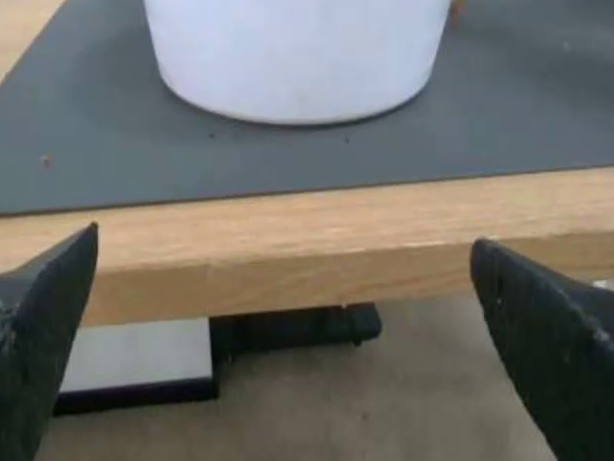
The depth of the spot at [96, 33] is forty centimetres.
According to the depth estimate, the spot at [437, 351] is one hundred twenty-five centimetres from the camera.
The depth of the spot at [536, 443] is one hundred eight centimetres.
